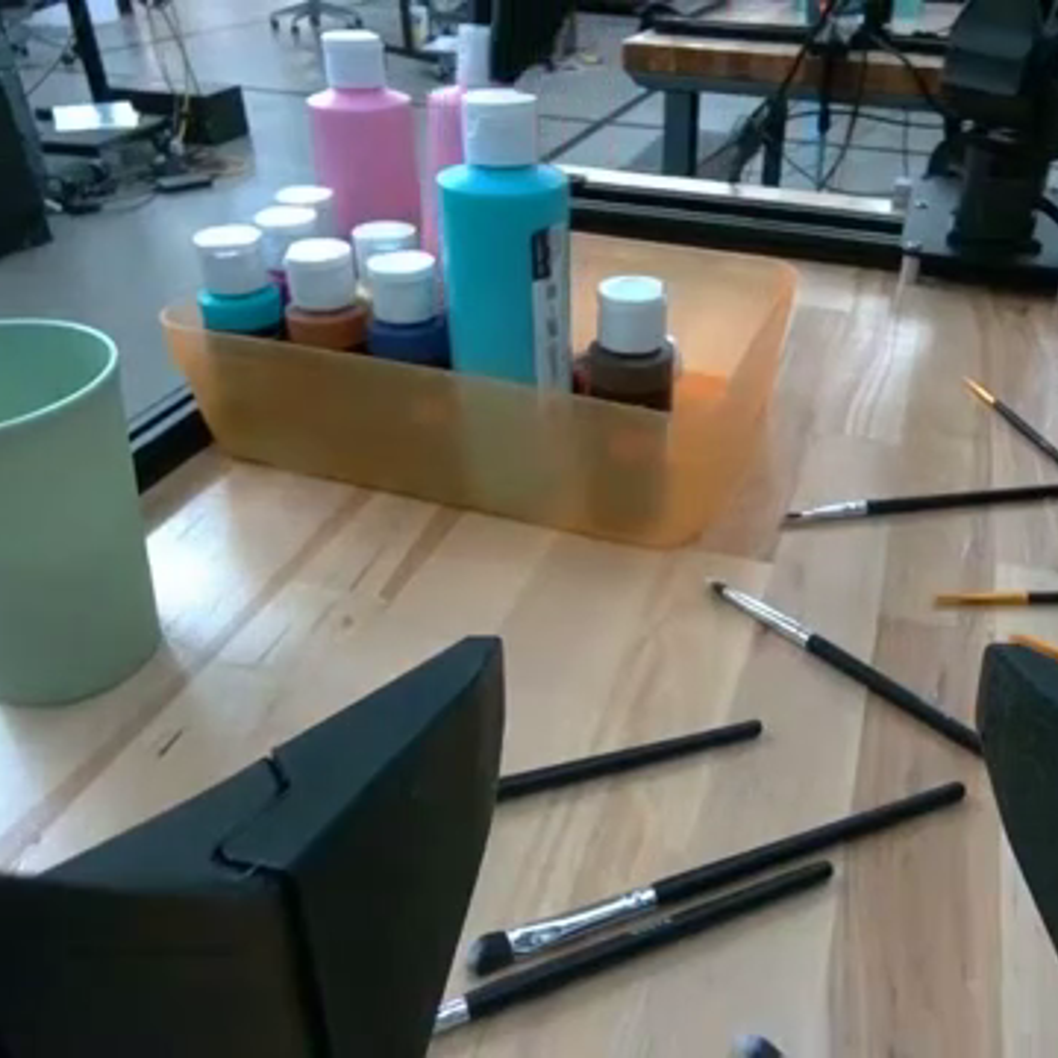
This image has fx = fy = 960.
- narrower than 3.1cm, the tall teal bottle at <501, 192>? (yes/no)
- no
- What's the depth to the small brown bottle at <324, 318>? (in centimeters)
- 38.7cm
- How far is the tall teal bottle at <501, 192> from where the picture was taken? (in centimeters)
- 33.6cm
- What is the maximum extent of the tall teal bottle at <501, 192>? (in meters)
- 0.103m
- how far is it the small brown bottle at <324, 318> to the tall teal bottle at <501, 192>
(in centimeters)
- 10.1cm
